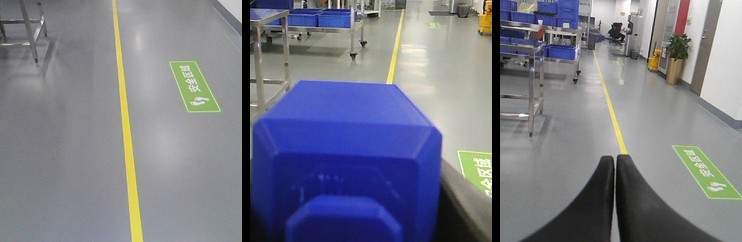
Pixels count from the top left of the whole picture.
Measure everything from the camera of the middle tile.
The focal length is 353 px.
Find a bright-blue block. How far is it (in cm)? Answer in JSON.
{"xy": [346, 169], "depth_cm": 7.6}
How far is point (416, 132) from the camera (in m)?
0.083
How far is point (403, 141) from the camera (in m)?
0.079
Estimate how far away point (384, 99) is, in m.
0.106
